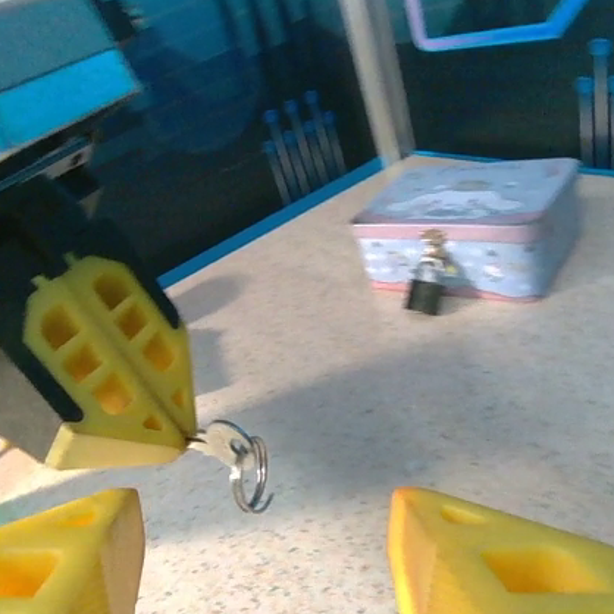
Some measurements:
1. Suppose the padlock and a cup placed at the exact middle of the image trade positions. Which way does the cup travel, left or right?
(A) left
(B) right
B
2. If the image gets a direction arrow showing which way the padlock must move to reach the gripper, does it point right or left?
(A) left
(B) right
A
